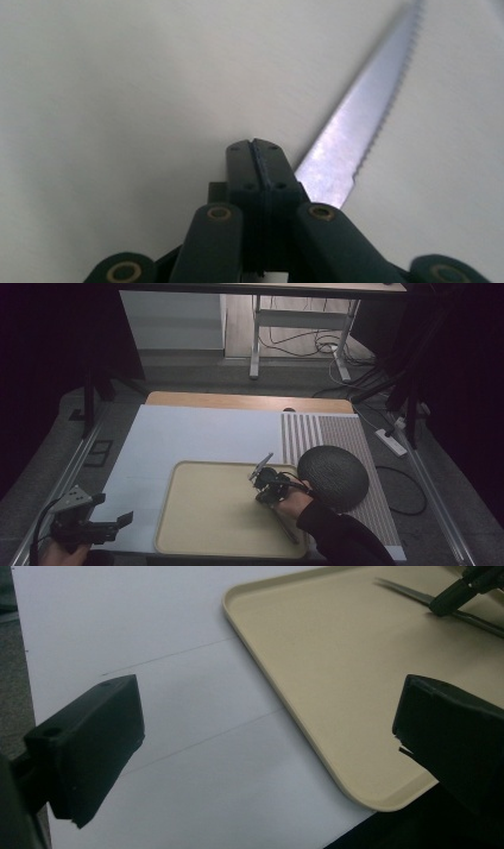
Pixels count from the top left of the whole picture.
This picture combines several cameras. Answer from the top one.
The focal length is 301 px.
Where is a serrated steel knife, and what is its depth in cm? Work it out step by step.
Location: (358, 112)
Edges: (350, 87), (390, 109)
Span in the image = √((390 - 350)² + (109 - 87)²) = 46 px
Physical span ≈ 1.7 cm
Depth = focal length × physical span / span in the image = 301 × 1.7 / 46 = 11.1 cm
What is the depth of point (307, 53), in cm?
11.5
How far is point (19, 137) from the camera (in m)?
0.12
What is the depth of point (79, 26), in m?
0.12
